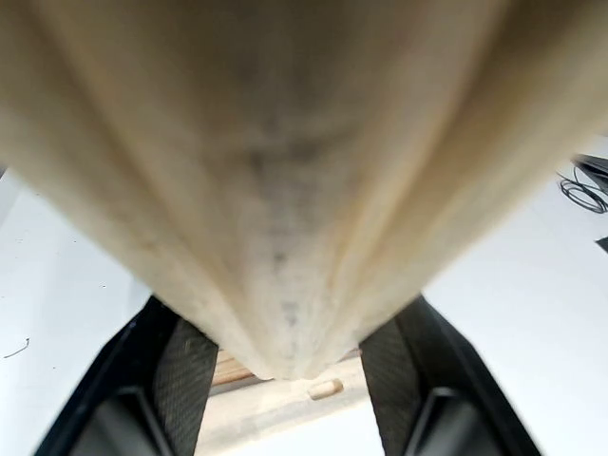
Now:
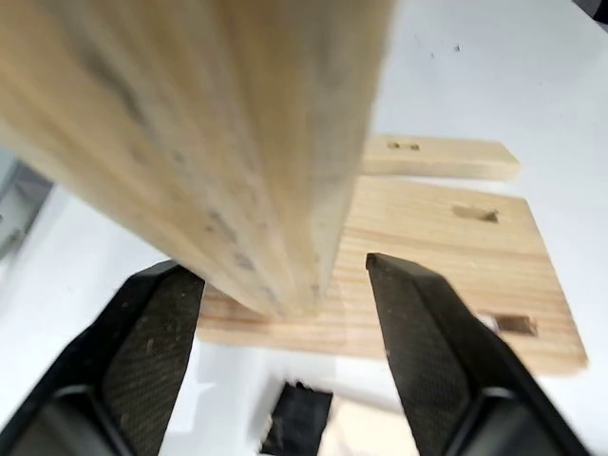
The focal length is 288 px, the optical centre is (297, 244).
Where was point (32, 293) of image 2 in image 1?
out of view
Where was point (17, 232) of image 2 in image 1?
out of view
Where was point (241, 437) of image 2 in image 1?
out of view
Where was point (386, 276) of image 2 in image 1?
on the gripper
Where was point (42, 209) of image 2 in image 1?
out of view
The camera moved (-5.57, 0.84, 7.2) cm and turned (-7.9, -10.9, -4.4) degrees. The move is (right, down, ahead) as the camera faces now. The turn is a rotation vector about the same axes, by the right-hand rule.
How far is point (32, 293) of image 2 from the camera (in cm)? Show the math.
Same point in image 1: out of view, so can't triangulate
Depth by eye: about 17.4 cm
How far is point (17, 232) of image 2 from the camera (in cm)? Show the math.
Same point in image 1: out of view, so can't triangulate
Depth by eye: about 19.1 cm
